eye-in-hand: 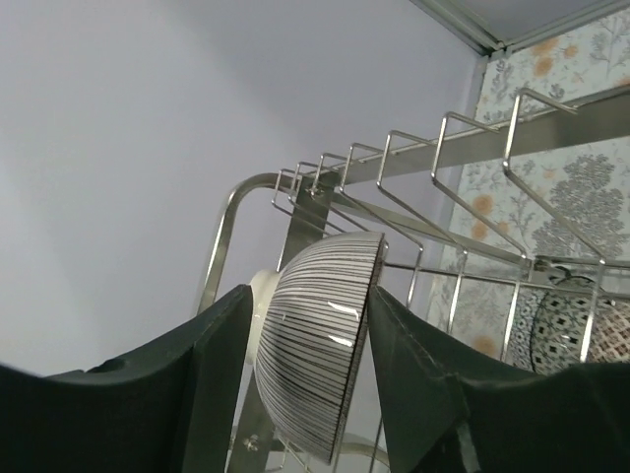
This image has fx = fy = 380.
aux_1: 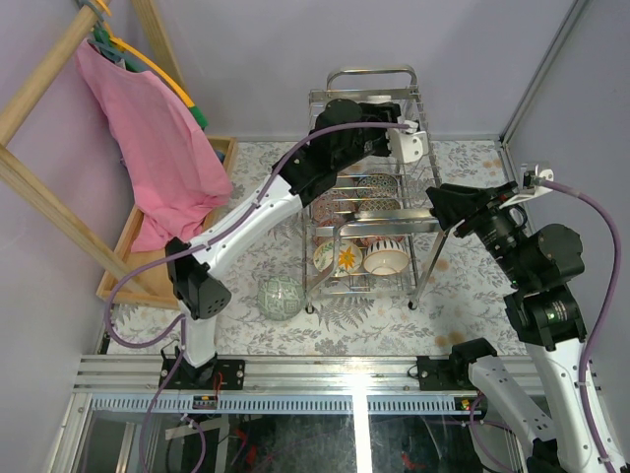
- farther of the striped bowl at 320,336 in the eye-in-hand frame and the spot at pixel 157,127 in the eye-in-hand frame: the spot at pixel 157,127 in the eye-in-hand frame
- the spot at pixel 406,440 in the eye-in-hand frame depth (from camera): 81 mm
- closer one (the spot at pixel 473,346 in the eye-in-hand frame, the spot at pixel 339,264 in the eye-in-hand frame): the spot at pixel 339,264 in the eye-in-hand frame
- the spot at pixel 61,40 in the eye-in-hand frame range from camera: 408 mm
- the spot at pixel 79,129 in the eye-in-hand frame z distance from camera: 419 mm
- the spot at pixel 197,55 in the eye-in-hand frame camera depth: 472 mm
